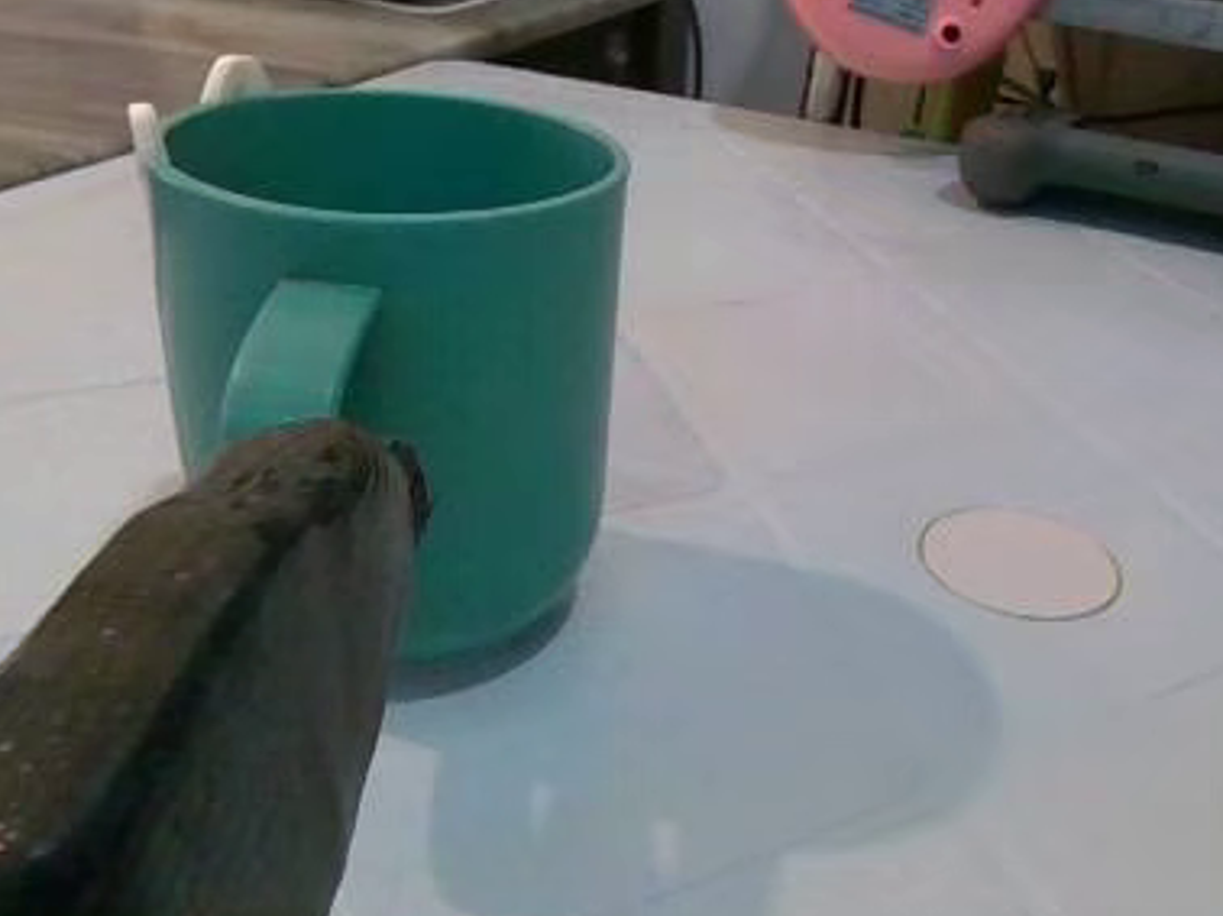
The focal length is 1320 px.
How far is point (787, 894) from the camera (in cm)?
21.5
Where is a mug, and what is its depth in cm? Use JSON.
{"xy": [383, 260], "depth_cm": 19.9}
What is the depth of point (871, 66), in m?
0.585
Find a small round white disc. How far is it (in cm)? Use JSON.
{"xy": [1007, 561], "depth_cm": 31.2}
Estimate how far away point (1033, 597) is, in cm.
29.9
